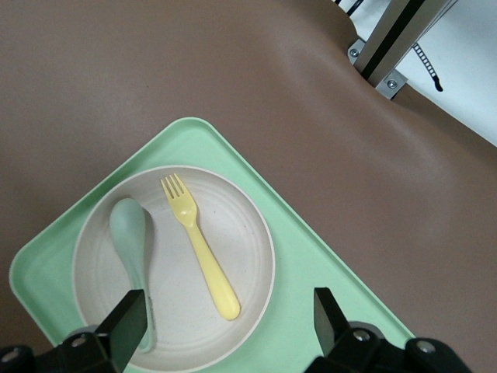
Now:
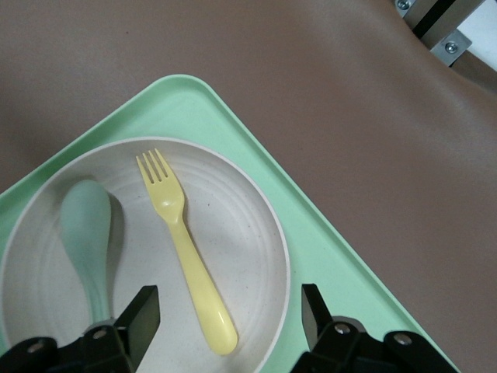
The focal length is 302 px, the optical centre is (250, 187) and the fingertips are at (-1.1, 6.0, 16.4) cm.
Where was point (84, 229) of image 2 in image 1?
[127, 233]
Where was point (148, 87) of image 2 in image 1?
[166, 128]
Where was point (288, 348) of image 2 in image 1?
[278, 312]
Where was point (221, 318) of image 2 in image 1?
[227, 293]
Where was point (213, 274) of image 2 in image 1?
[220, 263]
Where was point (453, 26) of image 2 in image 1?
[392, 67]
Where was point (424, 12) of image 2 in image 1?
[368, 59]
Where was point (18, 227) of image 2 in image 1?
[82, 233]
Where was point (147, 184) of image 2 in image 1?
[169, 199]
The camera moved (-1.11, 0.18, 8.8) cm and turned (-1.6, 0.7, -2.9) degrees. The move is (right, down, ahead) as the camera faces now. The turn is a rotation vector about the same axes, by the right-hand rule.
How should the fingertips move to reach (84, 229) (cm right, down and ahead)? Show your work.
Match in image 1: (127, 233)
Lens distortion: small
With the camera's turn undone = (127, 233) rotated by (1.6, -0.7, 2.9) degrees = (121, 218)
Shift in x = 121 − 84 = 37 px
Pixels from centre = 121 − 250 = -129 px
Depth = (focal length × move right − pixels from centre × move ahead) / shift = (302 × (-1.11) − (-129) × 8.8) / 37 = (-335.22 − (-1135.2)) / 37 = 799.98 / 37 = 21.6 cm
Right of the camera = (x − centre x) × depth / focal length = (84 − 250) × 21.6 / 302 = -11.9 cm
Down from the camera = (y − centre y) × depth / focal length = (229 − 187) × 21.6 / 302 = 3.0 cm
Offset = (right, down, depth) − fingertips = (-11.9, 3.0, 21.6) − (-1.1, 6.0, 16.4) = (-10.8, -3.0, 5.2) cm
Would closing now pinch that exact spot? no
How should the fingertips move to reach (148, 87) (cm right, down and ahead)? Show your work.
Match in image 1: (166, 128)
Lens distortion: small
With the camera's turn undone = (166, 128) rotated by (1.6, -0.7, 2.9) degrees = (165, 115)
Shift in y = 115 − 87 = 28 px
Pixels from centre = 115 − 187 = -72 px
Depth = (focal length × move down − pixels from centre × move ahead) / shift = (302 × 0.18 − (-72) × 8.8) / 28 = (54.36 − (-633.6)) / 28 = 687.96 / 28 = 24.6 cm
Right of the camera = (x − centre x) × depth / focal length = (148 − 250) × 24.6 / 302 = -8.3 cm
Down from the camera = (y − centre y) × depth / focal length = (87 − 187) × 24.6 / 302 = -8.1 cm
Offset = (right, down, depth) − fingertips = (-8.3, -8.1, 24.6) − (-1.1, 6.0, 16.4) = (-7.2, -14.1, 8.2) cm
Would closing now pinch that exact spot? no
